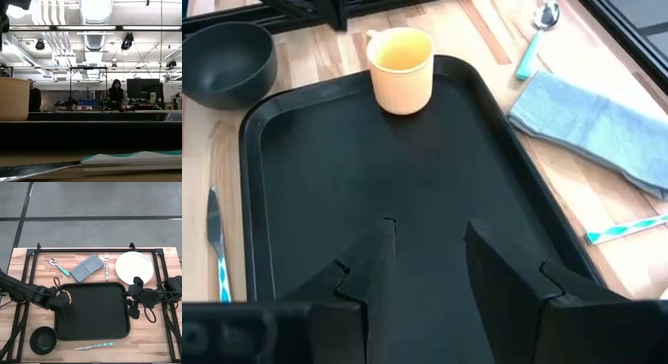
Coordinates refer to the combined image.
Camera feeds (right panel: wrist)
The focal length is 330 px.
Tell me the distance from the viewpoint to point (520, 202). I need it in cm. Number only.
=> 41.2
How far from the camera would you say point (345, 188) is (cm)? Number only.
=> 42.0
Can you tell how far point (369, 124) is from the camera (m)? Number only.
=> 0.473
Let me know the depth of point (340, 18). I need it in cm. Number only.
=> 34.5
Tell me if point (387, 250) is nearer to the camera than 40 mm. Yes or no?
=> No
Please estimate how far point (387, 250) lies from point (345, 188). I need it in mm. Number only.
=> 349
